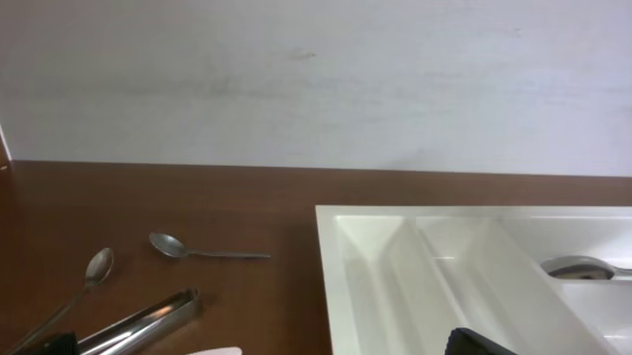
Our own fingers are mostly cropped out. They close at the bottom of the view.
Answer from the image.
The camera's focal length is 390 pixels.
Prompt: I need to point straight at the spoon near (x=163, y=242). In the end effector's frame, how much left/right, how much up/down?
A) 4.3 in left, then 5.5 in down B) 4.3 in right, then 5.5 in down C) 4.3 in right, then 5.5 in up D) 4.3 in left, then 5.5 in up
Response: A

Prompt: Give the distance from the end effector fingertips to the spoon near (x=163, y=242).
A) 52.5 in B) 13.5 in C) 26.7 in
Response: B

